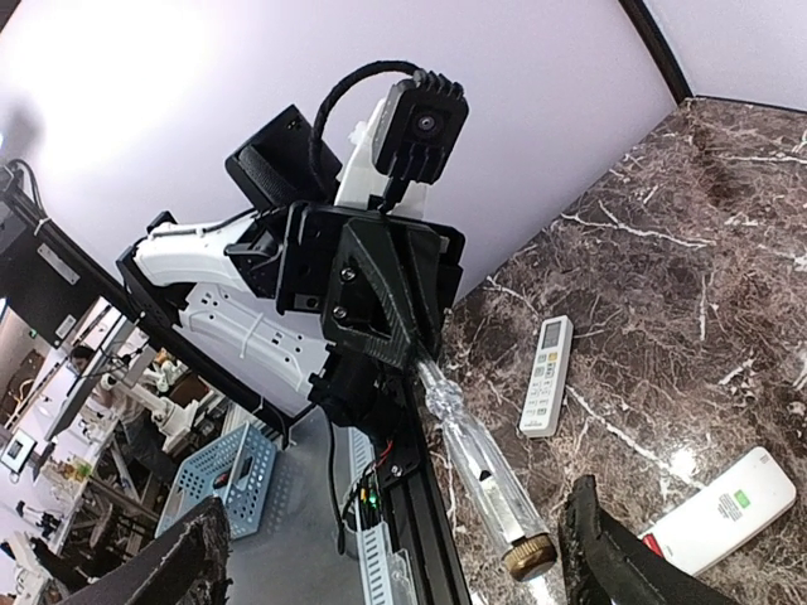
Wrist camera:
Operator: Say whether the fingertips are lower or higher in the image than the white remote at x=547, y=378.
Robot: The fingertips are lower in the image.
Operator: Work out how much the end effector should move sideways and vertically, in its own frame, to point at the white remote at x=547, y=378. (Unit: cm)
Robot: You'd move 17 centimetres right and 17 centimetres down.
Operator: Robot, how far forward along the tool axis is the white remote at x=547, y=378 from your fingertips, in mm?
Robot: 298 millimetres ahead.
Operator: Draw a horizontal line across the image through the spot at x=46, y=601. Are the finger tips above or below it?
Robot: The finger tips appear above the spot at x=46, y=601 in the image.
